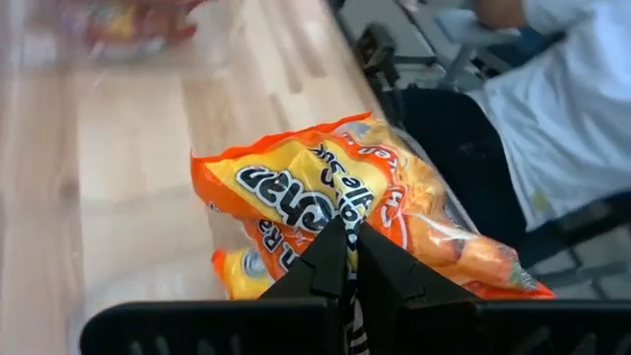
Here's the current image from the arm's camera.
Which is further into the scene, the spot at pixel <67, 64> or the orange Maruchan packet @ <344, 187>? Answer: the spot at pixel <67, 64>
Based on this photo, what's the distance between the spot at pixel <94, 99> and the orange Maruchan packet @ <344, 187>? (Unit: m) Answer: ~0.315 m
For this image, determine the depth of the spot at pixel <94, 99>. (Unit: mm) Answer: ~311 mm
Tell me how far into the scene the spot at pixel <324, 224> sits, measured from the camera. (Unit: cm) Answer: ~11.0 cm
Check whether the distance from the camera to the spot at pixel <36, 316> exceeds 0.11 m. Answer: yes
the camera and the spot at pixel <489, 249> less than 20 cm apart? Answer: yes
